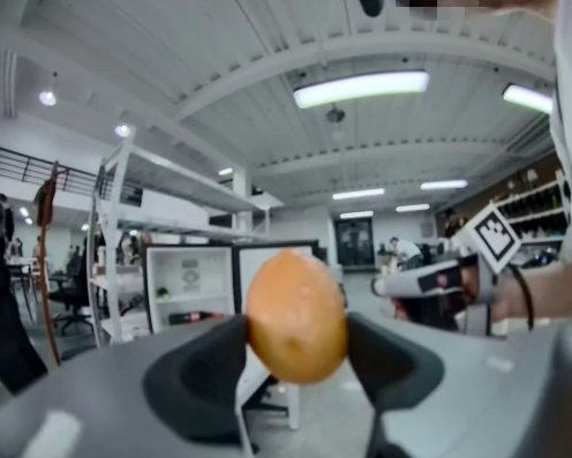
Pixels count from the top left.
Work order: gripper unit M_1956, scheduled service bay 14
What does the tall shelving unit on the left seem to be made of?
It looks like it's made of white-painted metal.
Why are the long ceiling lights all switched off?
They aren't; they're lit.
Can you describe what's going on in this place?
A gripper with dark fingertips holds a round orange object up close in a large, bright workshop-like room. Behind it are white metal shelves, an open white cabinet or fridge-like unit, and long ceiling lights. A person is leaning over in the background, and another gripper-like device with a black-and-white square marker is on the right.
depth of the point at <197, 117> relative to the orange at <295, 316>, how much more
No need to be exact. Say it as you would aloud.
One hundred seventy-eight centimetres.
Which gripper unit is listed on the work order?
M_1956
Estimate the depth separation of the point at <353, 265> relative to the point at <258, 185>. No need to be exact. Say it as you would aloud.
One hundred sixty-two centimetres.
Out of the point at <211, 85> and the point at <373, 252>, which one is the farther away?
The point at <373, 252>.
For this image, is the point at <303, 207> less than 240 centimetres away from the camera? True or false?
False.
